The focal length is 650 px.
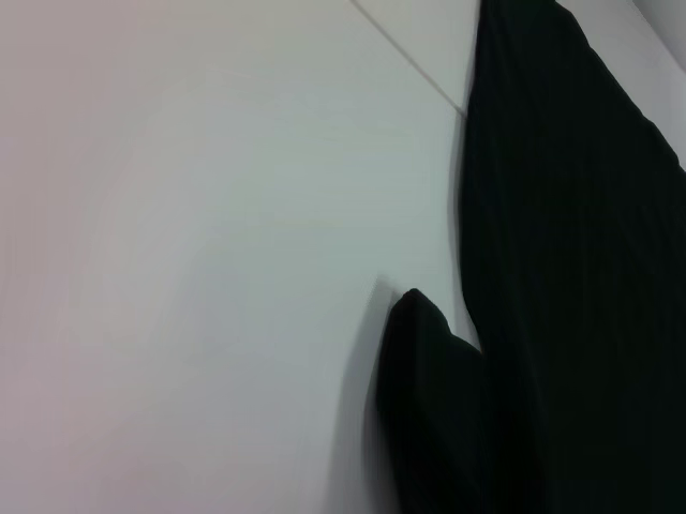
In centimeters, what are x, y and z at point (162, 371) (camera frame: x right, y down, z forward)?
(-4.4, 2.8, 16.5)

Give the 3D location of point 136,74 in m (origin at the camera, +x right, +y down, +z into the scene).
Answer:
(-0.060, -0.057, 0.199)

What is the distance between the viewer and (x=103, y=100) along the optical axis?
0.609ft

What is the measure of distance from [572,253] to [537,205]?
3.6cm

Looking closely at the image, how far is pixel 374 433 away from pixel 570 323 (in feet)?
0.540

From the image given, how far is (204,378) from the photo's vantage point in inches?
6.80

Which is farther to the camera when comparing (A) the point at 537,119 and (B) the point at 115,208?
(A) the point at 537,119

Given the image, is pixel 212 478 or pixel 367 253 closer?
pixel 212 478

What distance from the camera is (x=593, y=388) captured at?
1.063 feet

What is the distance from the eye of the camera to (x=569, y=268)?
360 mm

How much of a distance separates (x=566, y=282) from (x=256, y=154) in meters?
0.202

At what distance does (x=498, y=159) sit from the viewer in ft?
1.149

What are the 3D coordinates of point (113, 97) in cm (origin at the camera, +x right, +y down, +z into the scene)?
(-6.4, -4.7, 18.9)

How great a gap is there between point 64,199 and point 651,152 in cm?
53.6

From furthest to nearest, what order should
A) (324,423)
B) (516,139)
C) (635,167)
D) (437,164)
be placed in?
(635,167), (516,139), (437,164), (324,423)

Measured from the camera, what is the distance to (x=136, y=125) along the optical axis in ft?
0.626

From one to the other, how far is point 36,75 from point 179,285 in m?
0.066

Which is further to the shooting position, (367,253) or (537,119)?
(537,119)

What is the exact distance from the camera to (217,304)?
186mm

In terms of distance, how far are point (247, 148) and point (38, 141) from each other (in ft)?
0.234

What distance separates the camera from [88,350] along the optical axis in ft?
0.504

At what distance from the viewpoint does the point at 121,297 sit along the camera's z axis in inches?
6.50

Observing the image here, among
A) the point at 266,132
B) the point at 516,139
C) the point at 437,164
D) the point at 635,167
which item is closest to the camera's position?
the point at 266,132
